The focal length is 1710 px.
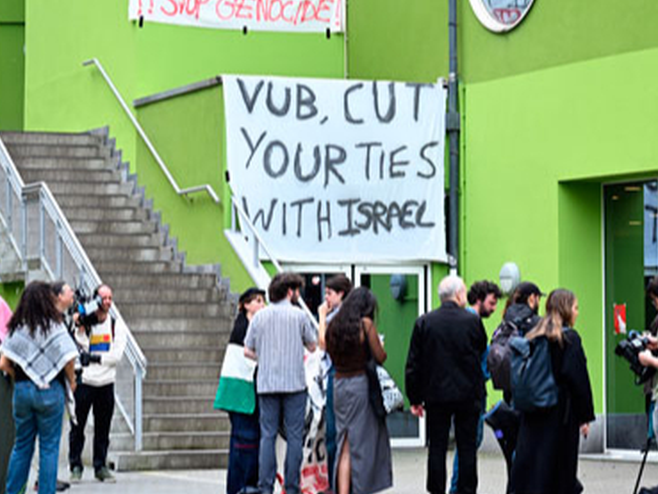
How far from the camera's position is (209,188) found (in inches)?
809

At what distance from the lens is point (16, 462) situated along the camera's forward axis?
41.9 feet

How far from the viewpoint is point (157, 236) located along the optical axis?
21.7m

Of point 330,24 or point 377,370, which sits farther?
point 330,24

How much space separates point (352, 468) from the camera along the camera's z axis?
42.1ft

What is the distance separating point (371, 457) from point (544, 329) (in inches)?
84.4

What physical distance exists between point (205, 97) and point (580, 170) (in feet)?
15.6

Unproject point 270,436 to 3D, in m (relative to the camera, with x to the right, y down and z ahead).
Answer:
(-0.48, 1.56, 14.12)

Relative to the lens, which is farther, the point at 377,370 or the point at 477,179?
the point at 477,179

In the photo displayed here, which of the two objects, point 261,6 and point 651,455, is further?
point 261,6

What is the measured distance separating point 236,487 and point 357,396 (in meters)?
1.99

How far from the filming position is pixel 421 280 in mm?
21054

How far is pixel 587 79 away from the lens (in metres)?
19.2

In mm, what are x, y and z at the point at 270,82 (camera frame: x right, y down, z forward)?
(-708, -1975, 20589)

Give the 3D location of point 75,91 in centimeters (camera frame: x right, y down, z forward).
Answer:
(-368, -225, 2494)

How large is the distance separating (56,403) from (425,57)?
10378 millimetres

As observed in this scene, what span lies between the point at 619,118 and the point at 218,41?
6987 millimetres

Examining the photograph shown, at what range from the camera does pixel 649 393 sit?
1176 centimetres

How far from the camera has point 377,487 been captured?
41.9 feet

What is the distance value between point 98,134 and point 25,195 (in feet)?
11.8

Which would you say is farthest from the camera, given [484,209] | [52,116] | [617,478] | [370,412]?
[52,116]

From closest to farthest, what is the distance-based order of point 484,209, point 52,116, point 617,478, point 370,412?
point 370,412 < point 617,478 < point 484,209 < point 52,116

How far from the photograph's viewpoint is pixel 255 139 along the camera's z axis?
20.4 m
